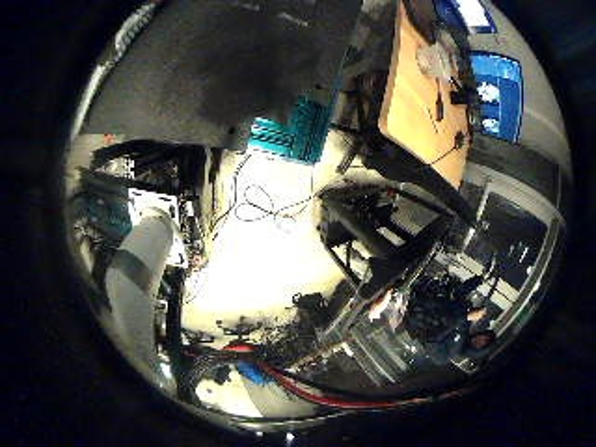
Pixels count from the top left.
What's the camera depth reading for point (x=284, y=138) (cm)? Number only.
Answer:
19.4
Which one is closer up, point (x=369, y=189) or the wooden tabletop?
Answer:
wooden tabletop
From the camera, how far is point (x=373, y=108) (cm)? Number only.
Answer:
105.9
